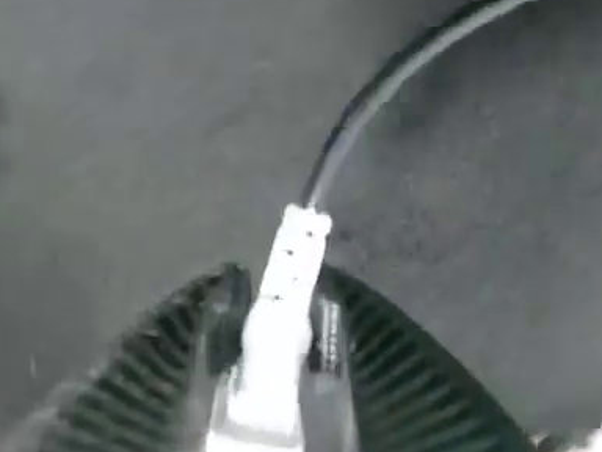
Q1. I need to know which is nearer the camera, the spot at x=65, y=120 or the spot at x=425, y=284.
A1. the spot at x=65, y=120

Q2. Estimate the camera's range to the spot at x=90, y=96. Use cm.
A2. 15.9 cm

Q3. Does the spot at x=232, y=80 sit beyond the 20 cm mark from the camera?
A3. no

Q4. How far is the spot at x=143, y=281 beyond the spot at x=137, y=388 as seen from the camera in cm?
A4. 10.1 cm

Q5. In this picture, how far from the camera is the spot at x=414, y=29 in cm?
A5. 14.8 cm

Q6. Distance from the spot at x=90, y=96 to the spot at x=137, y=388 in cm?
A6. 8.2 cm

